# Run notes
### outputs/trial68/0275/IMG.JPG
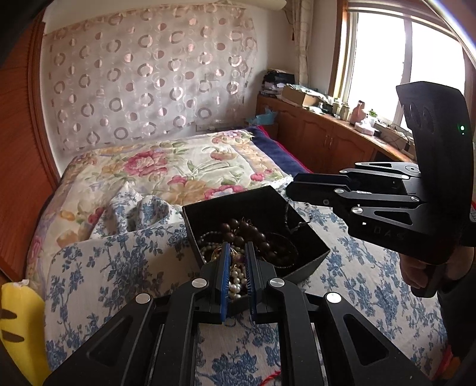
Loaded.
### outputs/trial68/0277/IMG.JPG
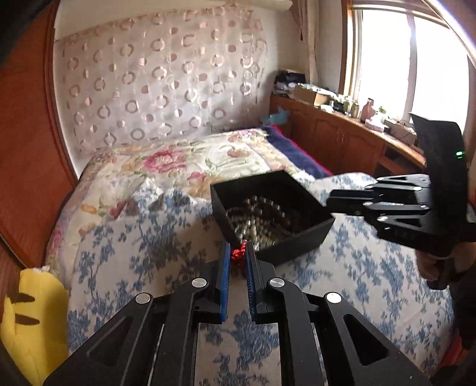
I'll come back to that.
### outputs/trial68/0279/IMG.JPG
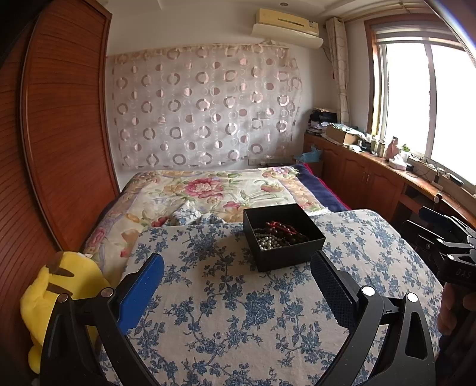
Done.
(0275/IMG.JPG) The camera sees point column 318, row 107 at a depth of 4.8 feet.
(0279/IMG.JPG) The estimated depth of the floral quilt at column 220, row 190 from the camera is 4.0 feet.
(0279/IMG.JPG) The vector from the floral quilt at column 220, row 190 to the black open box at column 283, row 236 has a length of 2.9 feet.
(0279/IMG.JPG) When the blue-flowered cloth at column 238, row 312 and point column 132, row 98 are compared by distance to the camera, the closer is the blue-flowered cloth at column 238, row 312.
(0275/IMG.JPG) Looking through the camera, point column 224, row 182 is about 2.7 feet away.
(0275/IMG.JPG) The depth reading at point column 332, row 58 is 4.1 feet.
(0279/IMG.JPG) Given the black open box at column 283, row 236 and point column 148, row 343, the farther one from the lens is the black open box at column 283, row 236.
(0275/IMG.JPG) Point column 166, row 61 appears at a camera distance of 4.2 feet.
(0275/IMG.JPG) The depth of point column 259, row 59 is 5.4 feet.
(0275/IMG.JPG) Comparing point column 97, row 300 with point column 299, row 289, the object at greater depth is point column 97, row 300.
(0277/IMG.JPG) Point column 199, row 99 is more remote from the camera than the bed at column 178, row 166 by 2.5 feet.
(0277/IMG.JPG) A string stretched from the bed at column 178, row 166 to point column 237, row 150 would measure 1.3 feet.
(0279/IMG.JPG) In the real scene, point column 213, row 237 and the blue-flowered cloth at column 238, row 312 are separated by 0.6 feet, point to point.
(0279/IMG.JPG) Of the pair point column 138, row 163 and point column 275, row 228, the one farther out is point column 138, row 163.
